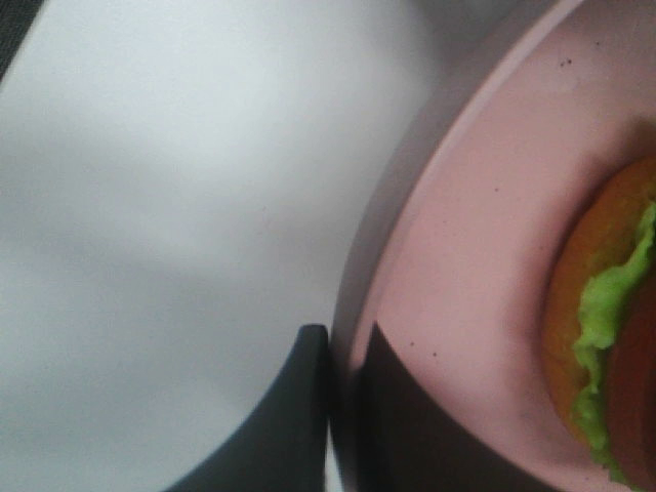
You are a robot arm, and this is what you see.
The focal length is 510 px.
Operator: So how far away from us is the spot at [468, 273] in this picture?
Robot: About 5.2 inches.
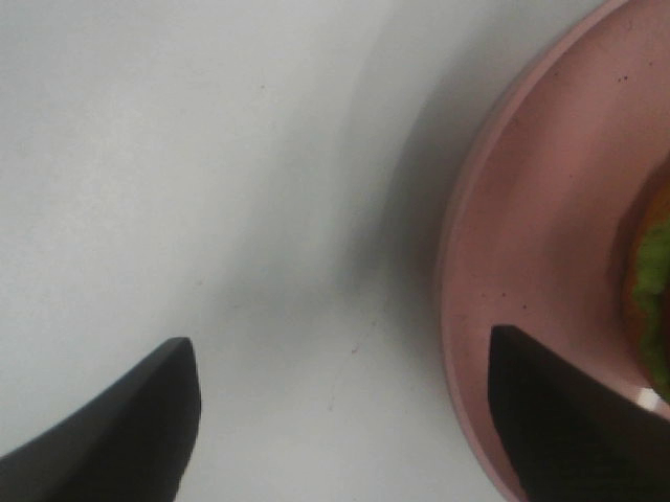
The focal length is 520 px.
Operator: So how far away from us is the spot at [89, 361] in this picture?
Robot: About 6.8 inches.
